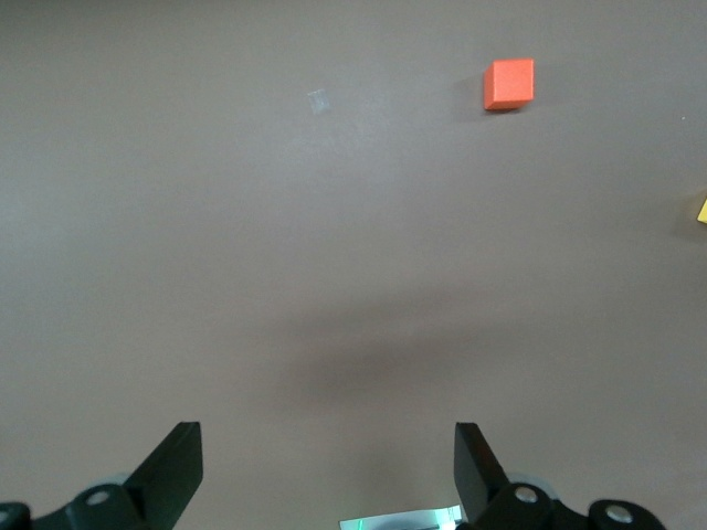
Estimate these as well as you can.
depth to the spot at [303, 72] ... 0.57m
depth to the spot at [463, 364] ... 0.64m
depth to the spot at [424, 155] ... 0.59m
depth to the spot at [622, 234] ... 0.59m
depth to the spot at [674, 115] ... 0.56m
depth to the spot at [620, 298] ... 0.61m
